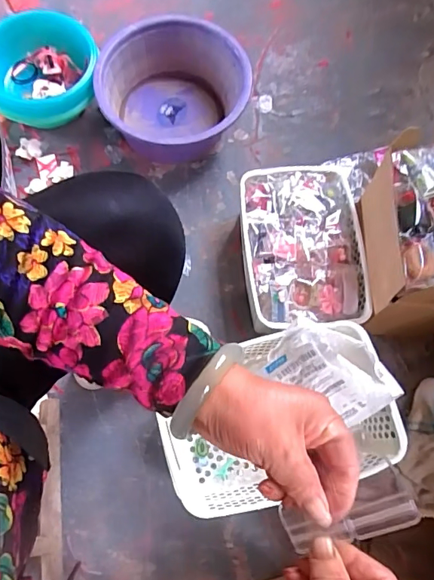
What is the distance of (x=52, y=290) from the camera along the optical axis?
285 mm

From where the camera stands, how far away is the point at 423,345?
0.856m

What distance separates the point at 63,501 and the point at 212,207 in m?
0.622

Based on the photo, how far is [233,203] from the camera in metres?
0.940

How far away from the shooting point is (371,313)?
2.551 feet

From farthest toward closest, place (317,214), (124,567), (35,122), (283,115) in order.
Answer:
(283,115)
(35,122)
(317,214)
(124,567)

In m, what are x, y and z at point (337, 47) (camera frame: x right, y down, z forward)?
(0.253, -0.523, 1.112)

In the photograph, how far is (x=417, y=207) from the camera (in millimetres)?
706

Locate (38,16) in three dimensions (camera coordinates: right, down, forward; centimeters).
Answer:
(-36.9, -54.7, 94.7)

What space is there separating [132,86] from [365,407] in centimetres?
80.8

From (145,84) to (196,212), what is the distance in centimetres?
31.9

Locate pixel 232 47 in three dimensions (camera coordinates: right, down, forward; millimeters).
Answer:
(19, -437, 901)

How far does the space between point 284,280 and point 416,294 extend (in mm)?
193

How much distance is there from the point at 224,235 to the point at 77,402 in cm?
42.3

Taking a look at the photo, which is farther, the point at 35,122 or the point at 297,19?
the point at 297,19

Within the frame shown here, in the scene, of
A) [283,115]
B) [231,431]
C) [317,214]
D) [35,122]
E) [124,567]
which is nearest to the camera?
[231,431]

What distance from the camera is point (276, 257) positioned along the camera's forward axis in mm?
790

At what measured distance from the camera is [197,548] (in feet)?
2.241

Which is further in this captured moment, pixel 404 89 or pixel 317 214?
pixel 404 89

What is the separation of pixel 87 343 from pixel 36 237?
0.080 m

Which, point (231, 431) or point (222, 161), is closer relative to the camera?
point (231, 431)

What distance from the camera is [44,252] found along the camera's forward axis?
0.956ft

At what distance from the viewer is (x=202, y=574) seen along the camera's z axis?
67.0 cm
